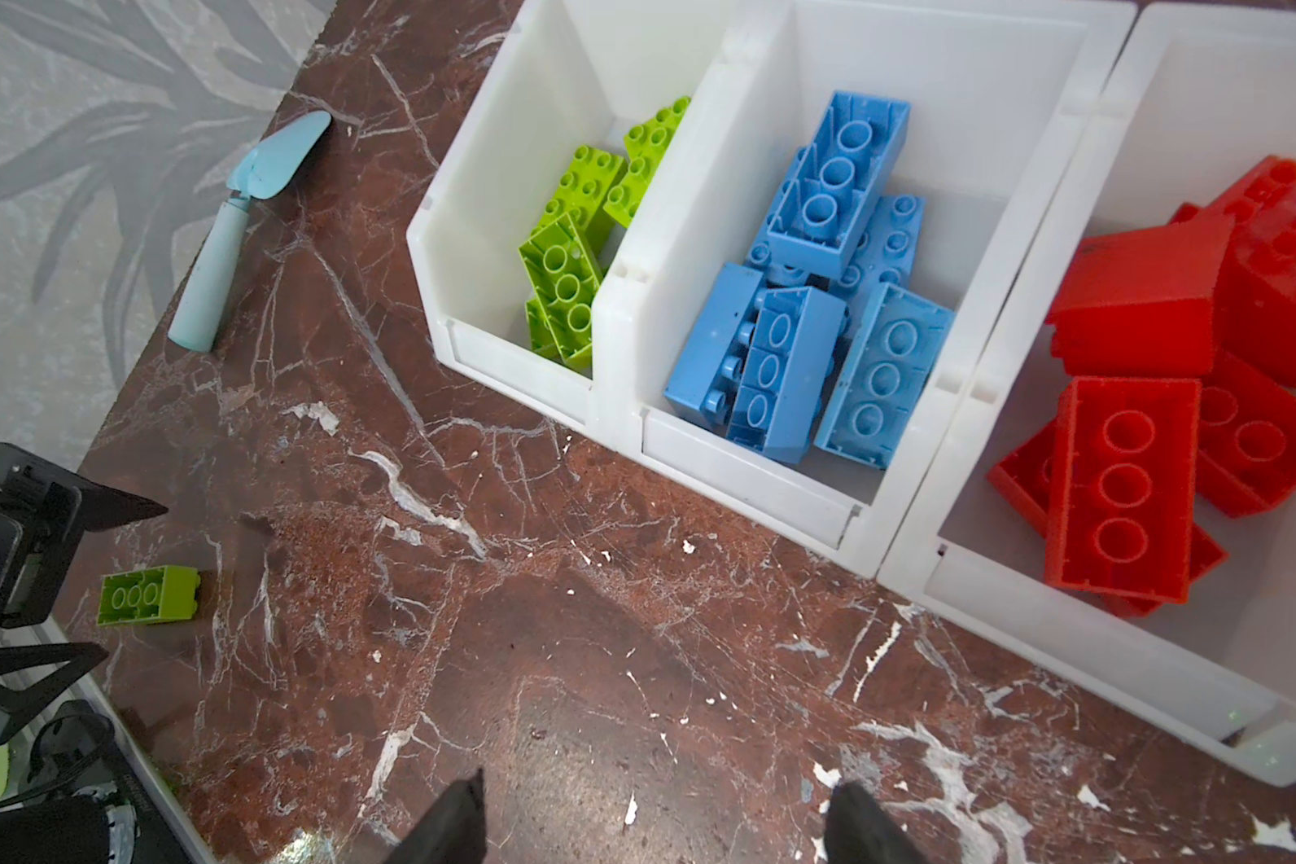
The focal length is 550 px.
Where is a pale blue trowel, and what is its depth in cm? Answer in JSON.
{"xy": [269, 164], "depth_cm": 40.1}
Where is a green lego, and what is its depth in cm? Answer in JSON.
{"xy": [648, 140], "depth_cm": 29.1}
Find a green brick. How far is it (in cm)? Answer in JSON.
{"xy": [594, 171], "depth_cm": 30.3}
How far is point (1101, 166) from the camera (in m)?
0.161
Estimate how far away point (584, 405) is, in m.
0.255
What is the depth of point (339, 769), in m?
0.306
